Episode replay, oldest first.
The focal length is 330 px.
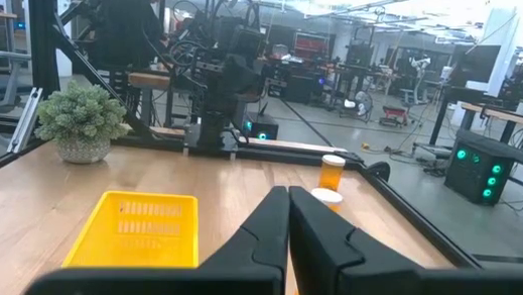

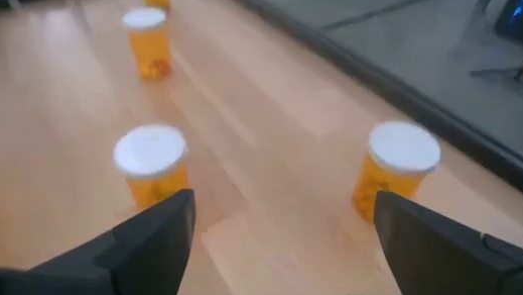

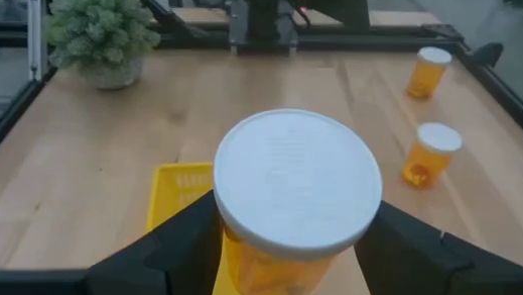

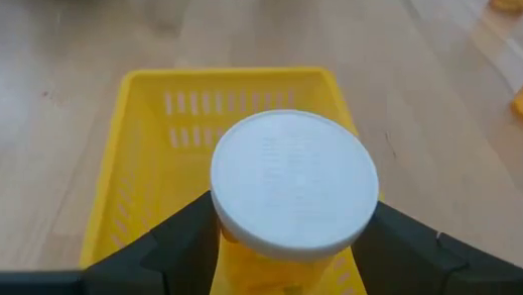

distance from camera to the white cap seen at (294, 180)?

~3.2 inches

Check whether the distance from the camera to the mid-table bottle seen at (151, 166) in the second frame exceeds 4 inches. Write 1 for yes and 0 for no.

1

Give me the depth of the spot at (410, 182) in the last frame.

~8.1 inches

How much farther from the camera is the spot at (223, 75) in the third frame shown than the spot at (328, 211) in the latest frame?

18.0 inches

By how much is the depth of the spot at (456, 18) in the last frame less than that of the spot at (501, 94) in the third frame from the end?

60.9 inches

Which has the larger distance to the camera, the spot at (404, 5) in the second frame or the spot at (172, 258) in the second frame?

the spot at (404, 5) in the second frame

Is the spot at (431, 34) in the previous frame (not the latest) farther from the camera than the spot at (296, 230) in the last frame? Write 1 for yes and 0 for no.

1

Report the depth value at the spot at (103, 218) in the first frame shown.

~14.5 inches

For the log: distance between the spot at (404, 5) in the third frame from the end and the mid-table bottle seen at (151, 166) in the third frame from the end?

~122.3 inches

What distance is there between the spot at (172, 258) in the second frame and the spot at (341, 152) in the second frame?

~9.1 inches

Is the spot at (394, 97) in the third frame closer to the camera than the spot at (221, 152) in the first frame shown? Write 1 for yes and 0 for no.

1

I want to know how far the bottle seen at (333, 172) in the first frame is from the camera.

~25.2 inches

